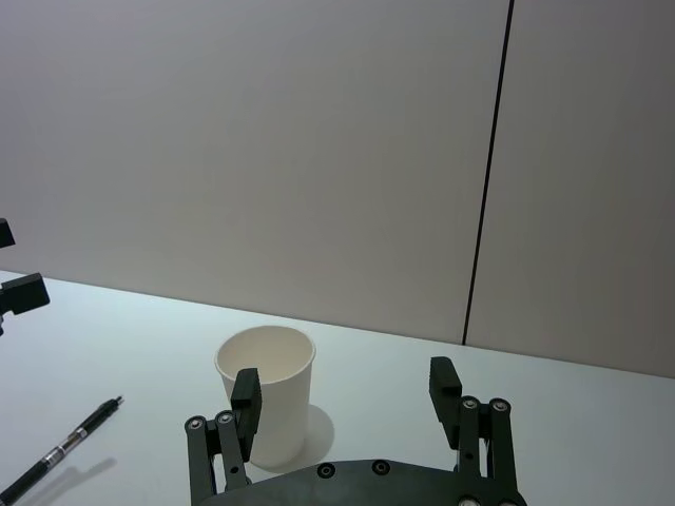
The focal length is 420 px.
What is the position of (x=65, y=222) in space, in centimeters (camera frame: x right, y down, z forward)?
(-44.2, -5.0, 67.8)

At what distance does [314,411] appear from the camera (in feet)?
1.50

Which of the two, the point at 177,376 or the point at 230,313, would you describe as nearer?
the point at 177,376

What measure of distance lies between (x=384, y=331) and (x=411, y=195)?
20.3 cm

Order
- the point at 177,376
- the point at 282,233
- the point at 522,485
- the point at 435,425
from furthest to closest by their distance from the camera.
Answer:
the point at 282,233 → the point at 177,376 → the point at 435,425 → the point at 522,485

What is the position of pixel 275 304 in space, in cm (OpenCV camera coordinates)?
(-8.9, 7.7, 62.8)

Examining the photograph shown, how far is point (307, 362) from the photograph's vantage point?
381 mm

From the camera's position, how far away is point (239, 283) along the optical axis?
633 millimetres

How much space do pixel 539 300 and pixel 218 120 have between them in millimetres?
460

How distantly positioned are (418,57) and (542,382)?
0.40 metres

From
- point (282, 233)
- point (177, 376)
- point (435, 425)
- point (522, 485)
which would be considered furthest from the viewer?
point (282, 233)

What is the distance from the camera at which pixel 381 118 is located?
47.1cm

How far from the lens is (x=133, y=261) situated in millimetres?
678

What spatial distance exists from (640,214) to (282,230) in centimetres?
41.7

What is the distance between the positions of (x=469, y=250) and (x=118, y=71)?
1.660 ft

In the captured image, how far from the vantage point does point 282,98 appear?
0.50 m

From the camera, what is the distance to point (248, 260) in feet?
2.01

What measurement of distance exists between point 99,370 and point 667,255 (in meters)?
0.67

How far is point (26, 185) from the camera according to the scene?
66.6cm

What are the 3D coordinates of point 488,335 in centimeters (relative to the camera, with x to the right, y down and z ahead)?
(20.2, 10.8, 54.2)

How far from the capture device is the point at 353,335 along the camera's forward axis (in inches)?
23.13

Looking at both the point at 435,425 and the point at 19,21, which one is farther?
the point at 19,21

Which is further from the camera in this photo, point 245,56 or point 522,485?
point 245,56
